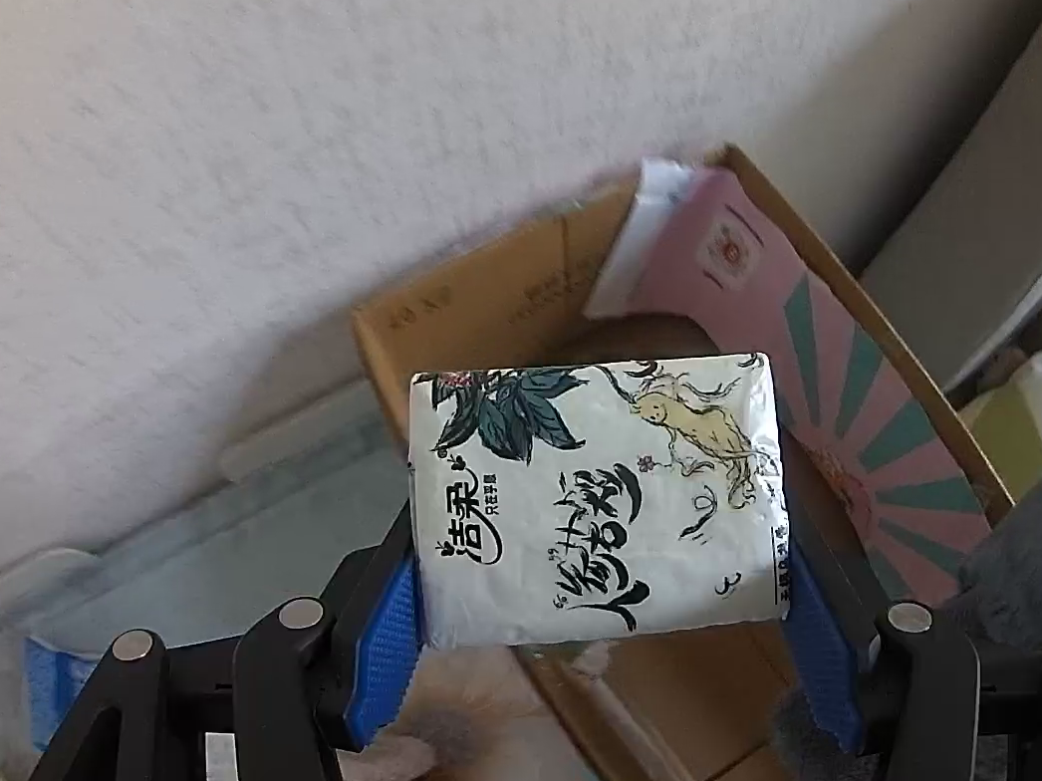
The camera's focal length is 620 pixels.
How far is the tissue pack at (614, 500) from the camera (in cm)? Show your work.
Real span ≈ 6.1 cm
Edges: (411, 514), (782, 490)
Apparent span = √((782 − 411)² + (514 − 490)²) = 372 px
Distance = focal length × real span ÷ apparent span = 620 × 6.1 ÷ 372 = 10.2 cm
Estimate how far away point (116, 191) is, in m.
0.118
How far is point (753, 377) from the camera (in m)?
0.100
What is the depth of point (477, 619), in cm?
8.9
